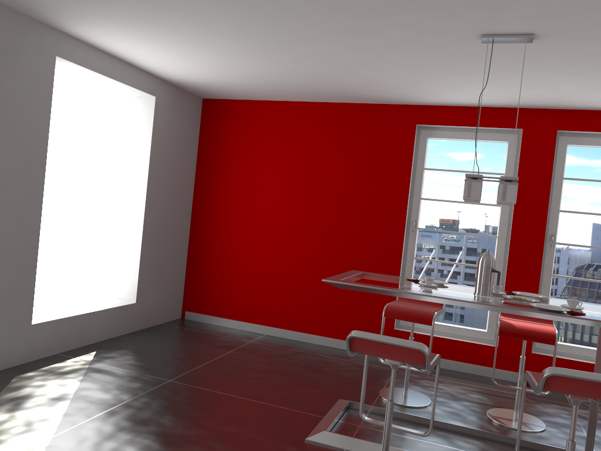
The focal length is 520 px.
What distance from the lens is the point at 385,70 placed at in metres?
4.19

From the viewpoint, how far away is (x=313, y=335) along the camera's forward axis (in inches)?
221

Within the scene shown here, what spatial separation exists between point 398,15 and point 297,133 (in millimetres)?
2733

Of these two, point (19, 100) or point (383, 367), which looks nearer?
point (19, 100)

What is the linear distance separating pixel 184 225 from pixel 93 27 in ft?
8.60

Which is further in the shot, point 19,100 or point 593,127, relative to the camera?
point 593,127

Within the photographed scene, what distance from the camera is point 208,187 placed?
6069 mm

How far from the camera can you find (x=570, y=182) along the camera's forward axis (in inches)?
194

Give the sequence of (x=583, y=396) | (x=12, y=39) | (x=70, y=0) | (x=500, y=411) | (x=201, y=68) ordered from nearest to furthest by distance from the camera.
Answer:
(x=583, y=396), (x=70, y=0), (x=12, y=39), (x=500, y=411), (x=201, y=68)

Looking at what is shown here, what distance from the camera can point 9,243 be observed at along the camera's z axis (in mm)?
3814

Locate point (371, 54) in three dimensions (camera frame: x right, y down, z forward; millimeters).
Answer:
(520, -1257, 3824)

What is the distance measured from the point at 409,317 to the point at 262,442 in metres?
1.50

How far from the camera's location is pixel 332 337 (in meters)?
5.56

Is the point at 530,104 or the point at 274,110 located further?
the point at 274,110

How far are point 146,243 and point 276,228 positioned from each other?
4.58 ft

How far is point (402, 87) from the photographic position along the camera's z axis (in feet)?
15.3

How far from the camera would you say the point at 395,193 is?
535 centimetres

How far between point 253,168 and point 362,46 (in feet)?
8.19

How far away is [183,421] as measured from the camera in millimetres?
3300

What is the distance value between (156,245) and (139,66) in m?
1.83

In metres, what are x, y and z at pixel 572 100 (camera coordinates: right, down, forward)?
(2.36, -1.08, 4.52)

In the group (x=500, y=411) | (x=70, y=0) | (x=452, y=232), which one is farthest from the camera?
(x=452, y=232)

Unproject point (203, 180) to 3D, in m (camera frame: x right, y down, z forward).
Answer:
(-1.13, -0.52, 6.08)
